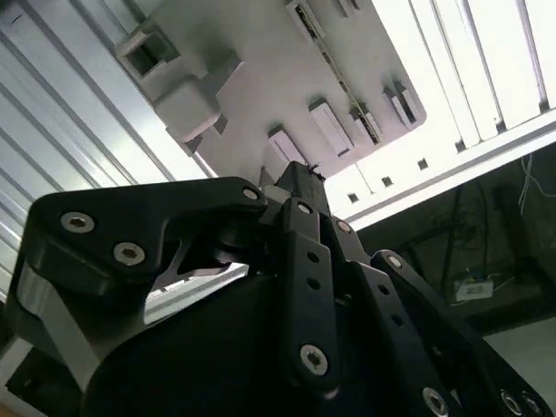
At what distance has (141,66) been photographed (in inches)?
11.56

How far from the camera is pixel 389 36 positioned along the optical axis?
305 millimetres

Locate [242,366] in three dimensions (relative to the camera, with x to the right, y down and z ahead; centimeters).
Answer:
(-0.6, 2.9, 6.5)

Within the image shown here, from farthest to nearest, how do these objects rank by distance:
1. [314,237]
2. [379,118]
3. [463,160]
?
[463,160], [379,118], [314,237]

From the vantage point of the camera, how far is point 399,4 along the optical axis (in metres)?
0.295

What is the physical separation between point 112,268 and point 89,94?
0.338 m

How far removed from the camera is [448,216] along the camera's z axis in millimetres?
1339

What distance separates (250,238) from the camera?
11.1cm

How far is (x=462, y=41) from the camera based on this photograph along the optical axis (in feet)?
1.016

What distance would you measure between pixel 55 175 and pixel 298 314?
40.8 cm

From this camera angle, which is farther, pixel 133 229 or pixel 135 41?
pixel 135 41

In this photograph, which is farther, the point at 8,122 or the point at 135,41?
the point at 8,122

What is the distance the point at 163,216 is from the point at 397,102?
0.907 ft

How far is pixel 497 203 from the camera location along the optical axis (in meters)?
1.314

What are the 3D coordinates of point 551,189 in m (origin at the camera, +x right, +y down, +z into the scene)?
(0.990, -0.067, 1.284)

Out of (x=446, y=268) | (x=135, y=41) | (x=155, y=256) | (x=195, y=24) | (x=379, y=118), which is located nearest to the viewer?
(x=155, y=256)

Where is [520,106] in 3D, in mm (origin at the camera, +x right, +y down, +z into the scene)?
(231, -97, 337)

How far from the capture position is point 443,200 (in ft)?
4.293

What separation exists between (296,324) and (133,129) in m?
0.343

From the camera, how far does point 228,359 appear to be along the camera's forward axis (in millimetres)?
65

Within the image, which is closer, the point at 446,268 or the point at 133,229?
the point at 133,229

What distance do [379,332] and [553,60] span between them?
1.190ft

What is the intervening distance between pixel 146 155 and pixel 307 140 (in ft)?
0.557
